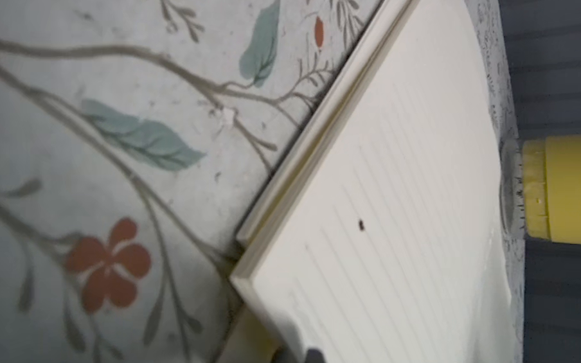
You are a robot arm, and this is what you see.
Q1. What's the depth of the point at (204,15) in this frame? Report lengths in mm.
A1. 94 millimeters

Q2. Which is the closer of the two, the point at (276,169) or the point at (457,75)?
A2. The point at (276,169)

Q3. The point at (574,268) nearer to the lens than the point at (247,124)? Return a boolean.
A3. False

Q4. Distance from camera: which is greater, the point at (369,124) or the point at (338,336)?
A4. The point at (369,124)

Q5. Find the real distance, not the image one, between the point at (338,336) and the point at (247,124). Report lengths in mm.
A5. 57 millimeters

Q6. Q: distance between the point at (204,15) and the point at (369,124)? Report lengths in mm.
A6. 72 millimeters

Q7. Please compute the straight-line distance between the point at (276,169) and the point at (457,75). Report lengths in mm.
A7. 167 millimeters

